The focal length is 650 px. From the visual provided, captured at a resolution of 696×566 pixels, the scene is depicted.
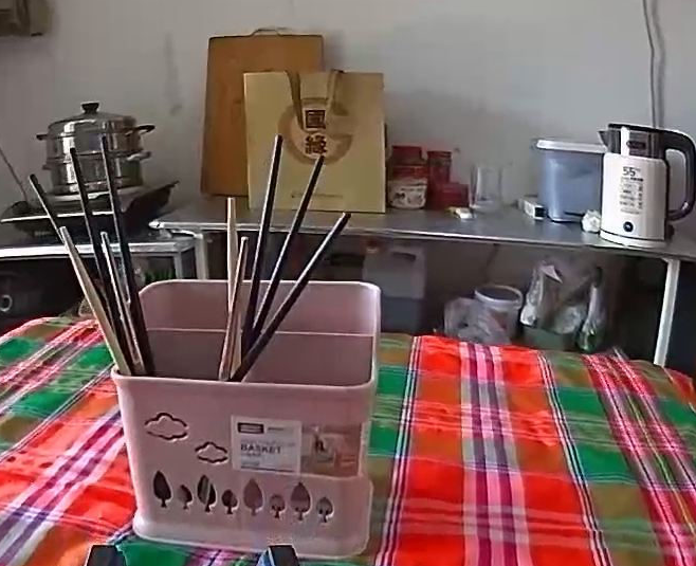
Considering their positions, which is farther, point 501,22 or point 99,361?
point 501,22

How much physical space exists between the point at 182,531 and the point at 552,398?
36.8 cm

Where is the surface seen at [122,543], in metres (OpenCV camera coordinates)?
(-0.130, 0.152, 0.344)

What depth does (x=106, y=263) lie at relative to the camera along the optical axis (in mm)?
345

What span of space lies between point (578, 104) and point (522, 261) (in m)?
0.446

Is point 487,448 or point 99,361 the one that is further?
point 99,361

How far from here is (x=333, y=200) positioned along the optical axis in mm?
1461

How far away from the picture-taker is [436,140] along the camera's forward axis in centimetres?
165.8

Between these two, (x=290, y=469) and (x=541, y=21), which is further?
(x=541, y=21)

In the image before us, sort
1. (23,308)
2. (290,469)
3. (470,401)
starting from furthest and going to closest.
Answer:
1. (23,308)
2. (470,401)
3. (290,469)

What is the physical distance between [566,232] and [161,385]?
1.175 meters

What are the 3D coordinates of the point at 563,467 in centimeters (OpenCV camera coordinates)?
(16.8, 12.9, 46.2)

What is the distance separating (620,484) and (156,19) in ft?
5.420

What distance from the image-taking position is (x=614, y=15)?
5.002ft

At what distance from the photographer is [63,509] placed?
0.373 m

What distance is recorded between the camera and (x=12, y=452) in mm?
444

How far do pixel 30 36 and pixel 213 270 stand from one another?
3.234ft

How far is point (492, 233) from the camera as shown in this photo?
50.94 inches

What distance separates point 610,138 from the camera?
124.2cm

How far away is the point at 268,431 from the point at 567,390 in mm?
363

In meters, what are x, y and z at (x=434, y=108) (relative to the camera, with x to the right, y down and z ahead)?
(0.236, -0.450, 1.641)

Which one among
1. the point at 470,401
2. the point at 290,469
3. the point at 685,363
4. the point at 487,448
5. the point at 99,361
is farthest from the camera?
the point at 685,363

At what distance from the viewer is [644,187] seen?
3.912 feet
